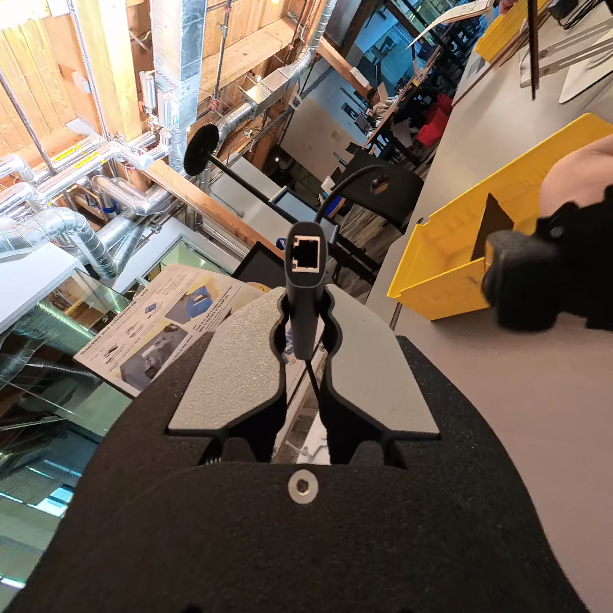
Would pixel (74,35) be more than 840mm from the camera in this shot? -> Yes.
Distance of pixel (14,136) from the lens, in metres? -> Maybe 2.274m.
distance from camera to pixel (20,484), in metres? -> It's roughly 4.599m from the lens.
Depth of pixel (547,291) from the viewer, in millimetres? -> 118mm.
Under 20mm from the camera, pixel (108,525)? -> No.
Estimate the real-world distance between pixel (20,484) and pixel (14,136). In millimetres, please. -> I'd say 5812mm.
